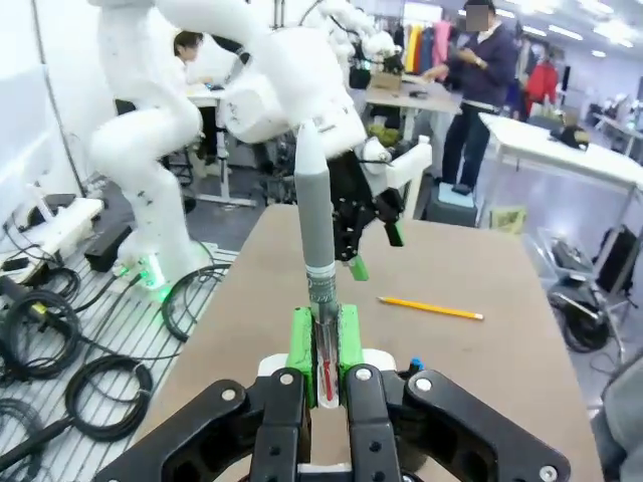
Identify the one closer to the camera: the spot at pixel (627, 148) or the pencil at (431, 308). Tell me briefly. The pencil at (431, 308), it seems.
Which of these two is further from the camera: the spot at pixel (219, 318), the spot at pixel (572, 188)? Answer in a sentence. It's the spot at pixel (572, 188).
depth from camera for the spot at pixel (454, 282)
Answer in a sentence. The spot at pixel (454, 282) sits about 0.628 meters away.
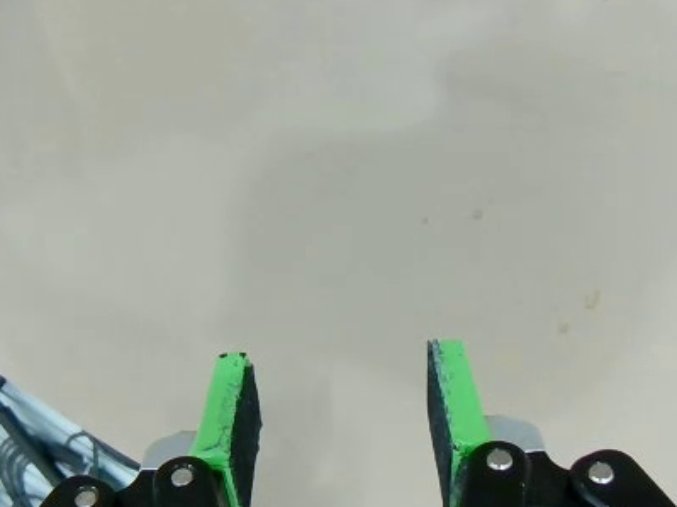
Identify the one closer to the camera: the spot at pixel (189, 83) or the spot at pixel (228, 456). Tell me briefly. The spot at pixel (228, 456), it seems.
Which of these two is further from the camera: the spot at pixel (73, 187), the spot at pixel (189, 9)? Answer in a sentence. It's the spot at pixel (73, 187).
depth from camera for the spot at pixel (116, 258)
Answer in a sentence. The spot at pixel (116, 258) sits about 0.354 meters away.
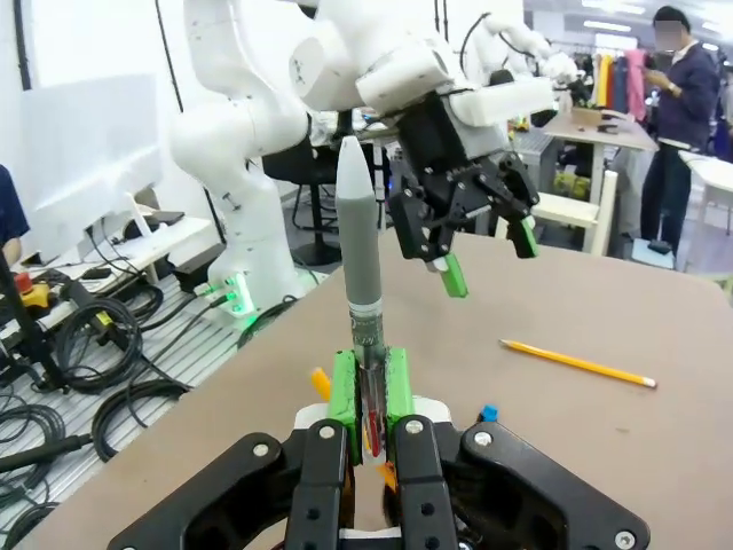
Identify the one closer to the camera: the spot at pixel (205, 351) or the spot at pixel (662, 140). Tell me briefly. The spot at pixel (205, 351), it seems.
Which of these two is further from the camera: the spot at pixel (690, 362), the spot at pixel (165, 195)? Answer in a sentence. It's the spot at pixel (165, 195).
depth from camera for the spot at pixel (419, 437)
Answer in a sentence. The spot at pixel (419, 437) sits about 0.096 meters away.
